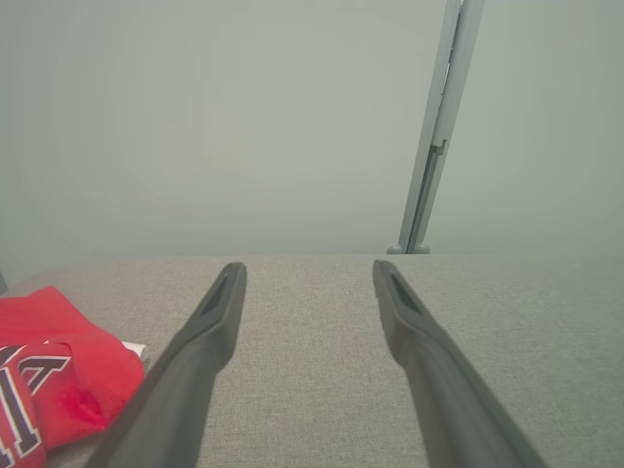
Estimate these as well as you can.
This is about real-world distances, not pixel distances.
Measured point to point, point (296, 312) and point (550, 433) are 24.2 centimetres apart.
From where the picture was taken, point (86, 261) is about 46.7 centimetres away.
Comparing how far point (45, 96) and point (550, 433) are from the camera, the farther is point (45, 96).
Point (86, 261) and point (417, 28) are 69.8 centimetres apart.
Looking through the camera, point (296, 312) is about 34.6 centimetres away.
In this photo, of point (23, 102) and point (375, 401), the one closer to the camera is point (375, 401).
